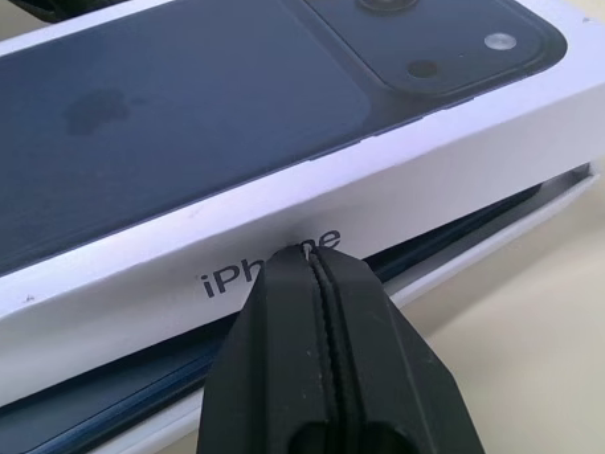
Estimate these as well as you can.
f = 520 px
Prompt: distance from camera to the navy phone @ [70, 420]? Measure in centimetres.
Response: 9.5 cm.

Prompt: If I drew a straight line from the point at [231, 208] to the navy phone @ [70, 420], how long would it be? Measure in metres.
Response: 0.051 m.

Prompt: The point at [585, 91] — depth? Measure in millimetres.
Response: 108 mm.

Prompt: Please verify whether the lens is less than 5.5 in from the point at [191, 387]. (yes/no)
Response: Yes.

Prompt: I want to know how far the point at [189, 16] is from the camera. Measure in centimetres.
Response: 13.2 cm.

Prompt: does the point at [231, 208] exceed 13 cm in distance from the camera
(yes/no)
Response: No.

